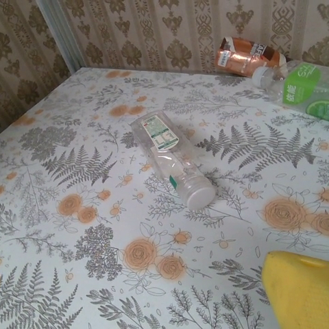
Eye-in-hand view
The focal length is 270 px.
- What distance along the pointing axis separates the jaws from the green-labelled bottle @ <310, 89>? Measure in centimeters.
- Approximately 29.7 cm
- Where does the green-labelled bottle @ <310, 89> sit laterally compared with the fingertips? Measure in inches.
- Right 9.8 in
